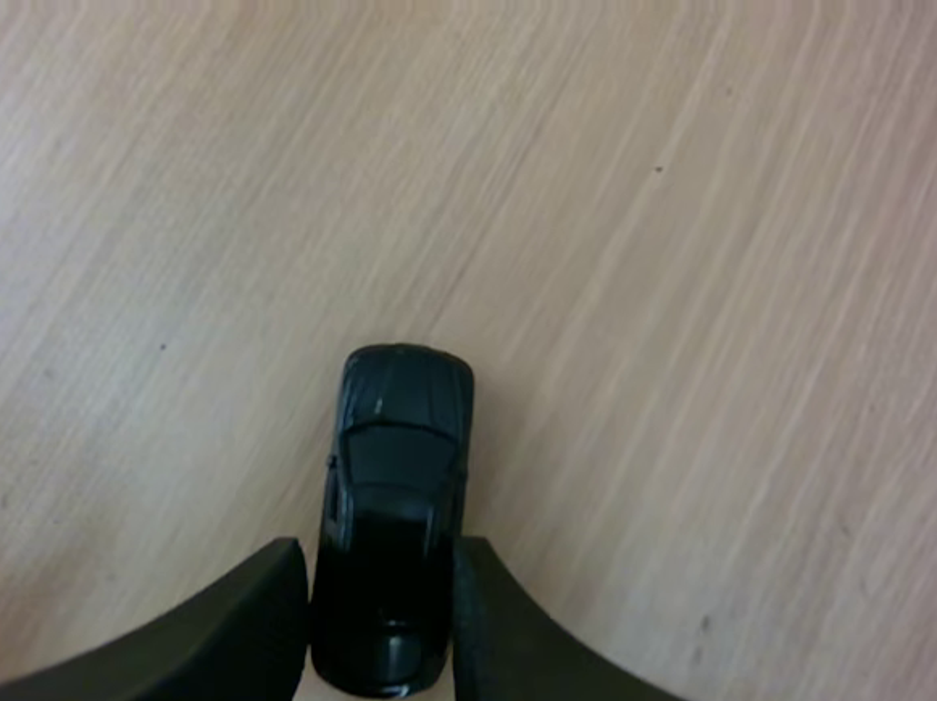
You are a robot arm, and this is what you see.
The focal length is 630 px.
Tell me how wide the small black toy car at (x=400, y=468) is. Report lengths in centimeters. 2.5 cm.
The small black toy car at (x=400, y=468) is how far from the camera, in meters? 0.111 m.
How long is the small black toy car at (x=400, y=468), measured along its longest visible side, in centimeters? 6.4 cm.
